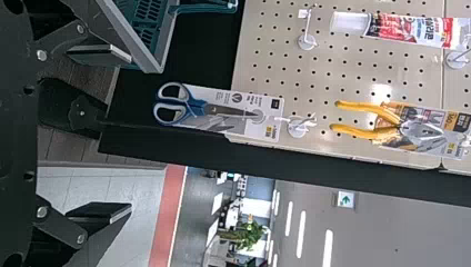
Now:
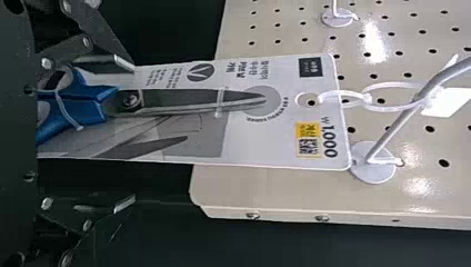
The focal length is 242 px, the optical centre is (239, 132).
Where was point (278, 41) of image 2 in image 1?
[271, 53]
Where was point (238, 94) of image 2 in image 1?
[250, 113]
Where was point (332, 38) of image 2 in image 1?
[300, 57]
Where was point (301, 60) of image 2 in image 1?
[272, 100]
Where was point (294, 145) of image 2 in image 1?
[264, 133]
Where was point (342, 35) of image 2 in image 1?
[305, 55]
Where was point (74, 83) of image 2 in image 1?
[190, 97]
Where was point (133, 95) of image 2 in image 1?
[214, 107]
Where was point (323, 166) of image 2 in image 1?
[270, 141]
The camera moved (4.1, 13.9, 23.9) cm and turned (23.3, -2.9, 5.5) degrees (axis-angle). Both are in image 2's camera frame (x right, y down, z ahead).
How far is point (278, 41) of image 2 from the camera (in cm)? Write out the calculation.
Match in image 1: (271, 53)
Lens distortion: small
With the camera's turn undone = (271, 53) rotated by (-23.3, 2.9, -5.5) degrees = (279, 151)
Shift in y = 151 − 41 = 110 px
Pixels from centre = 151 − 132 = 19 px
Depth = (focal length × move down − pixels from centre × move ahead) ÷ shift = (242 × 13.9 − 19 × 23.9) ÷ 110 = (3363.8 − 454.1) ÷ 110 = 2909.7 ÷ 110 = 26.5 cm
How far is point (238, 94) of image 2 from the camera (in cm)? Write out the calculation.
Match in image 1: (250, 113)
Lens distortion: small
With the camera's turn undone = (250, 113) rotated by (-23.3, 2.9, -5.5) degrees = (266, 213)
Shift in y = 213 − 94 = 119 px
Pixels from centre = 213 − 132 = 81 px
Depth = (focal length × move down − pixels from centre × move ahead) ÷ shift = (242 × 13.9 − 81 × 23.9) ÷ 119 = (3363.8 − 1935.9) ÷ 119 = 1427.9 ÷ 119 = 12.0 cm
